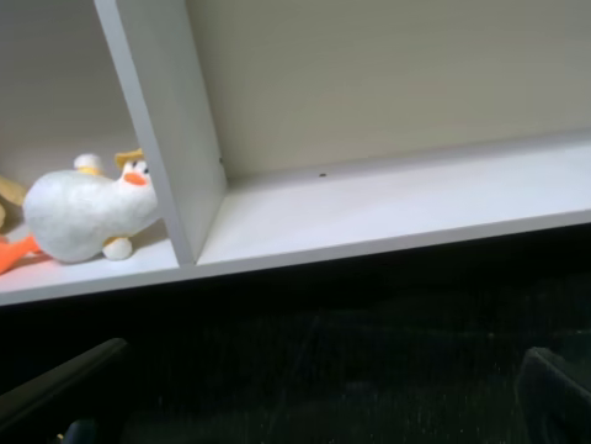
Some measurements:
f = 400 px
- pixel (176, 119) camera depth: 332 millimetres.
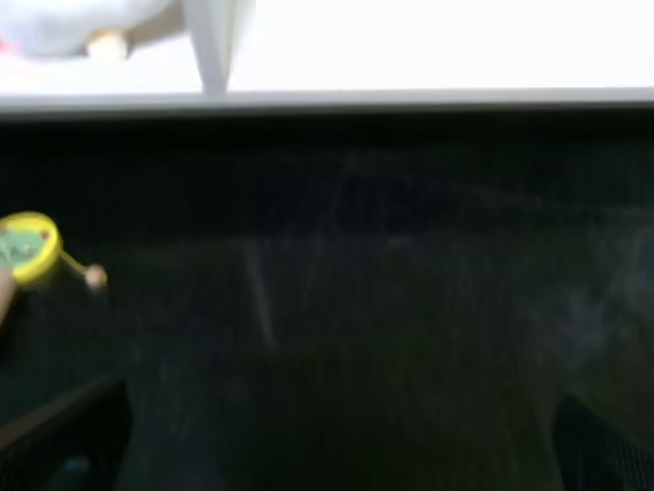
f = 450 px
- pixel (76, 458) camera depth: 80 millimetres.
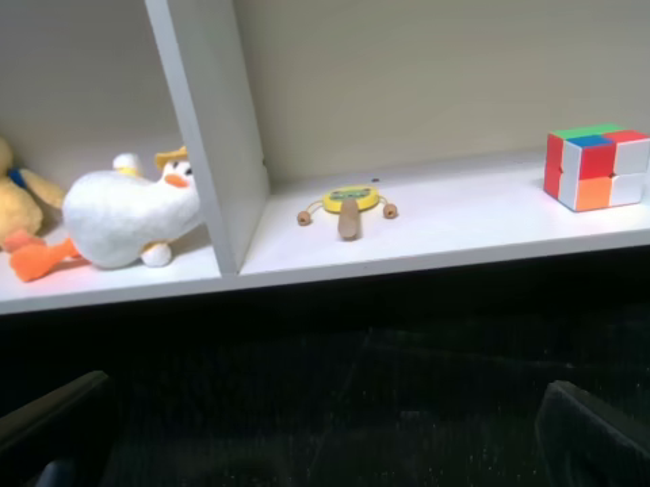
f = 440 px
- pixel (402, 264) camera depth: 309 millimetres.
